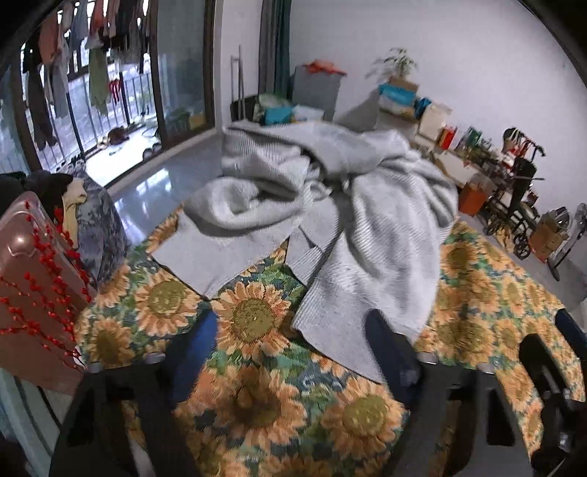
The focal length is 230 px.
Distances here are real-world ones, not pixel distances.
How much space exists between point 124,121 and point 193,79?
1359mm

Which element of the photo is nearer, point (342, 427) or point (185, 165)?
point (342, 427)

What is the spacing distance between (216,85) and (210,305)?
2.20 m

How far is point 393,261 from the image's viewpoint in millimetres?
221

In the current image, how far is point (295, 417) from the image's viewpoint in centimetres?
15.2

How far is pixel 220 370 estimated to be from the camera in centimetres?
17.1

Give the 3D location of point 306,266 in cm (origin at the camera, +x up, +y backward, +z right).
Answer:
(-1.6, -23.9, 1.4)

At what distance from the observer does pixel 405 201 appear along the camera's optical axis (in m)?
0.24

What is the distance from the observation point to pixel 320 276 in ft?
0.72

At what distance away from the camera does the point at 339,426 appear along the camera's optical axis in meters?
0.15

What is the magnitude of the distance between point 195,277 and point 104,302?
4.86 inches

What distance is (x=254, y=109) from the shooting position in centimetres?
204.4

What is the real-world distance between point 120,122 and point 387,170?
10.567 ft

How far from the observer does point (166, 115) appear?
1.48m

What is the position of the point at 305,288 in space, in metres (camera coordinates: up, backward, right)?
(-0.039, -0.229, 0.012)

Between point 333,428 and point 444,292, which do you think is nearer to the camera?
point 333,428

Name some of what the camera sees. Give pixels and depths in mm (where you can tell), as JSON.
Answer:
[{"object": "rose-coloured hard suitcase", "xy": [33, 278]}, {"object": "garment", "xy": [330, 219], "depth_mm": 273}]
